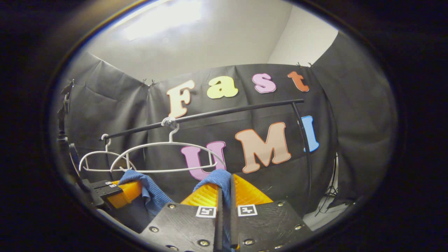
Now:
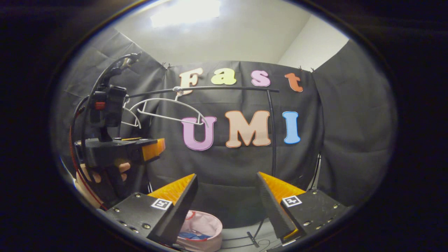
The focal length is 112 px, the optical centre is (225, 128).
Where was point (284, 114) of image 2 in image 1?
[299, 121]
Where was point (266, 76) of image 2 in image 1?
[270, 79]
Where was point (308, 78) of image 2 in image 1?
[309, 74]
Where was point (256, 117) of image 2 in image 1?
[271, 132]
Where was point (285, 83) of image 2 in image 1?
[290, 85]
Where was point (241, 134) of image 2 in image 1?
[258, 156]
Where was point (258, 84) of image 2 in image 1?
[263, 90]
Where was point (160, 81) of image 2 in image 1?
[144, 103]
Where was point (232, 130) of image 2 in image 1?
[247, 153]
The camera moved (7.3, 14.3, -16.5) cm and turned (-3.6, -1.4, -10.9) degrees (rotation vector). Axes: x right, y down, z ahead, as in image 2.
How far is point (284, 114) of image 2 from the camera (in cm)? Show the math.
Match in image 1: (299, 121)
Lens distortion: too large to triangulate
Depth by eye ≈ 84.1 cm
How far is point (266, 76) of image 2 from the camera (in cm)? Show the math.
Match in image 1: (270, 79)
Lens distortion: too large to triangulate
Depth by eye ≈ 95.6 cm
